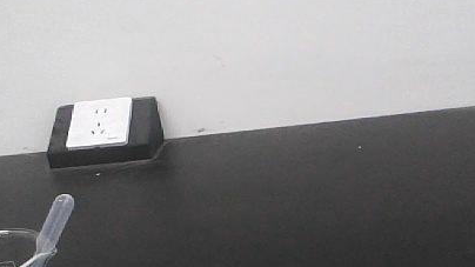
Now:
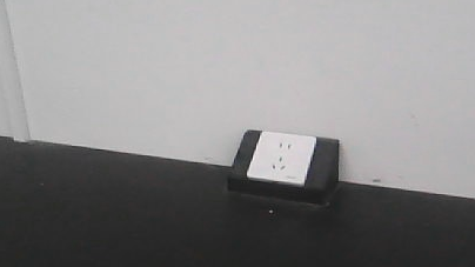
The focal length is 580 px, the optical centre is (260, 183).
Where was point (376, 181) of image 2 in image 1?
[201, 131]
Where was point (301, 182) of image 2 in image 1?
[124, 140]
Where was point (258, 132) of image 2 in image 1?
[70, 106]
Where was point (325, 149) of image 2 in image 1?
[142, 107]
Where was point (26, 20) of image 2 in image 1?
out of view
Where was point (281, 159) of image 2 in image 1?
[99, 124]
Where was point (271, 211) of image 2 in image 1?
[97, 174]
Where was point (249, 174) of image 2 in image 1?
[69, 145]
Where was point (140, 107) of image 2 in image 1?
out of view
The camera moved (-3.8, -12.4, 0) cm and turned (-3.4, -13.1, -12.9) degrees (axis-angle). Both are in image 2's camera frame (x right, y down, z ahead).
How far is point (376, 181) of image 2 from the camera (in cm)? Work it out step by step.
Match in image 1: (201, 131)
Lens distortion: small
With the camera's turn undone = (201, 131) rotated by (3.4, 13.1, 12.9) degrees = (350, 99)
Shift in y = 99 - 181 = -82 px
Pixels from centre = 99 - 183 = -84 px
Depth = (focal length * move down - pixels from centre * move ahead) / shift = (580 * (-12.4) - (-84) * 0) / (-82) = (-7192 - 0) / (-82) = -7192 / (-82) = 87.7 cm
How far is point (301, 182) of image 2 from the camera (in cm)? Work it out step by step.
Match in image 1: (124, 140)
Lens distortion: small
With the camera's turn undone = (124, 140) rotated by (3.4, 13.1, 12.9) degrees = (274, 93)
Shift in y = 93 - 182 = -89 px
Pixels from centre = 93 - 183 = -90 px
Depth = (focal length * move down - pixels from centre * move ahead) / shift = (580 * (-12.4) - (-90) * 0) / (-89) = (-7192 - 0) / (-89) = -7192 / (-89) = 80.8 cm
